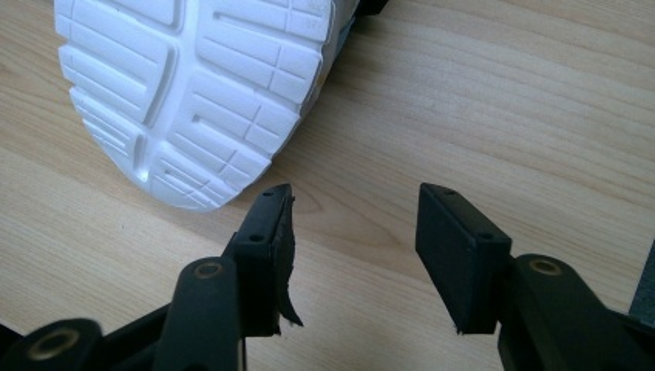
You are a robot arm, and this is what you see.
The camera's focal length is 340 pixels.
> What's the distance to point (195, 238) from the camera position?
16.9 centimetres
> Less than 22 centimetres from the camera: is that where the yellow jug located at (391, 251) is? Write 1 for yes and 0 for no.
I don't see any yellow jug in this image.
> Where in the image can you see the sole-up shoe?
(192, 85)
